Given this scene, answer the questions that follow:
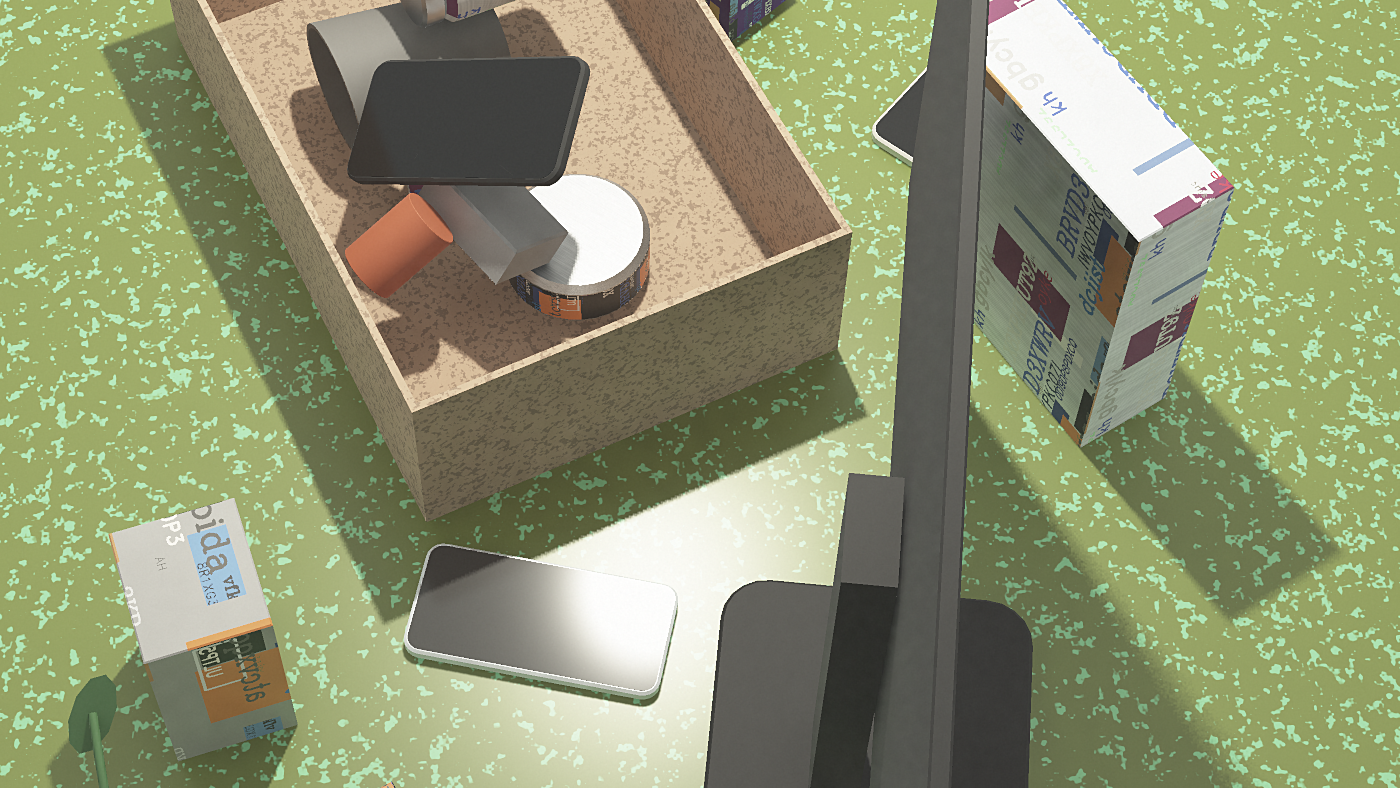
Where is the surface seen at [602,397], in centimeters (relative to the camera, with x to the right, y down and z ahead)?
(-5.4, 0.2, 149.4)

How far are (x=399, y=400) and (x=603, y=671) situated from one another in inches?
7.18

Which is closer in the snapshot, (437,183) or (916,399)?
(916,399)

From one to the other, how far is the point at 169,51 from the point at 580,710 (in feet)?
1.683

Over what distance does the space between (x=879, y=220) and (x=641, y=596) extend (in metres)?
0.292

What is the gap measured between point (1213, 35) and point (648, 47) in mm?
354

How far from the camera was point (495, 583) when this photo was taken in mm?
1486

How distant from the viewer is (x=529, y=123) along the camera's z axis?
148.1 centimetres

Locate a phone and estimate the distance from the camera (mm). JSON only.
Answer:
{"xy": [542, 621], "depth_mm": 1475}

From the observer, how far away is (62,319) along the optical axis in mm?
1577

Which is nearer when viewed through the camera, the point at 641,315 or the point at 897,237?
the point at 641,315

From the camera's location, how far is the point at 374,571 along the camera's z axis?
1497 mm

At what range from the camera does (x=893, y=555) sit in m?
1.194

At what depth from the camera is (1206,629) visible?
4.892 ft

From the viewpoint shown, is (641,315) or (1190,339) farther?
(1190,339)

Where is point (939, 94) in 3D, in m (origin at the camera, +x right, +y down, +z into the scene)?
(0.110, -0.137, 1.248)

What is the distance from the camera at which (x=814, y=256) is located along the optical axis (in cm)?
147.8

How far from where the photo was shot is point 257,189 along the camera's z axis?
5.322 feet
